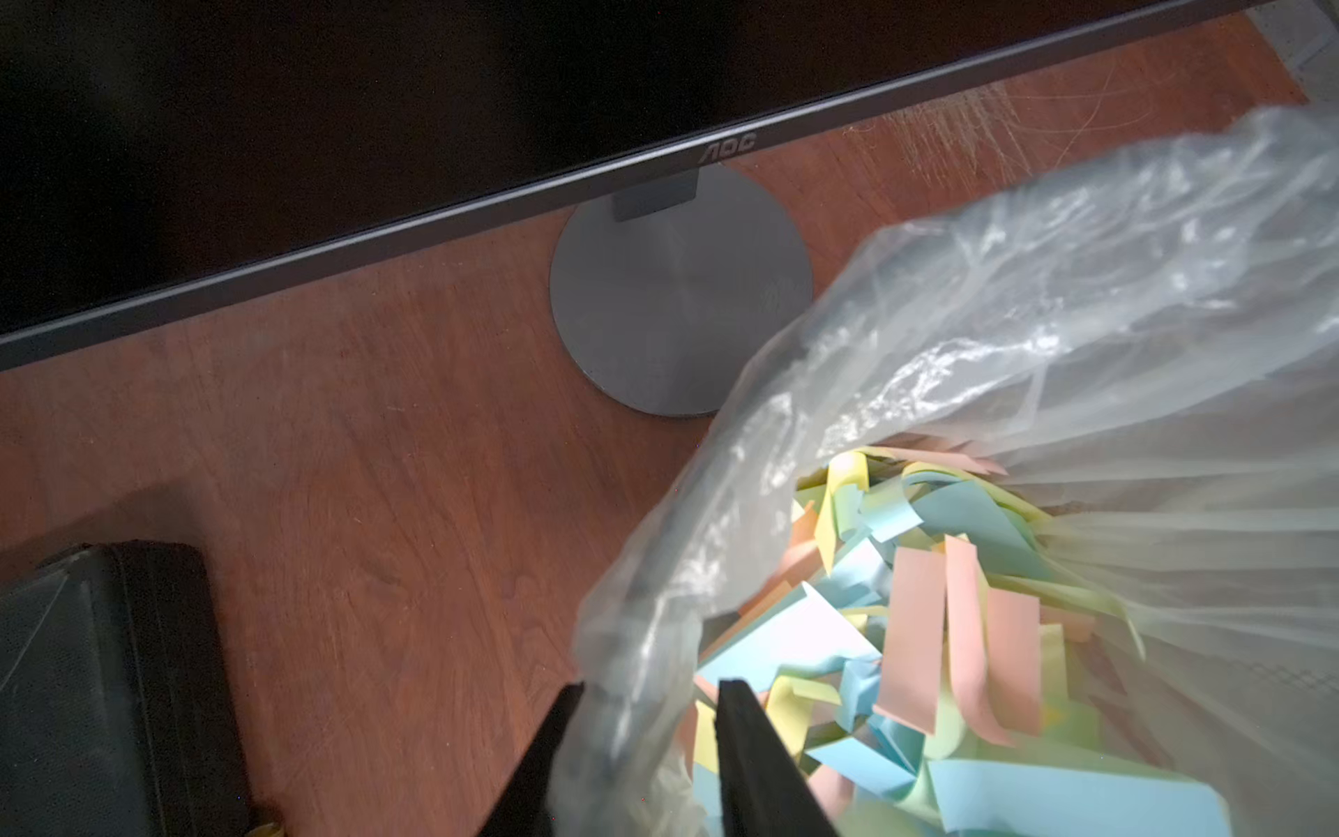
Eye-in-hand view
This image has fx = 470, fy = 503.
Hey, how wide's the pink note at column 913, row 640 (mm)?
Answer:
20 millimetres
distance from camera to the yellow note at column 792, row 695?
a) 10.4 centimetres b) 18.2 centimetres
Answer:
b
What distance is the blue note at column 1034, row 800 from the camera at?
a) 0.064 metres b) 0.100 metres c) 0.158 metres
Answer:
c
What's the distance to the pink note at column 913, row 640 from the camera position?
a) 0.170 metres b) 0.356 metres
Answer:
a
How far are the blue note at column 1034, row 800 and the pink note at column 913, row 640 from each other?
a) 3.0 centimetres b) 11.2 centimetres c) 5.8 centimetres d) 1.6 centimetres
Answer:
c
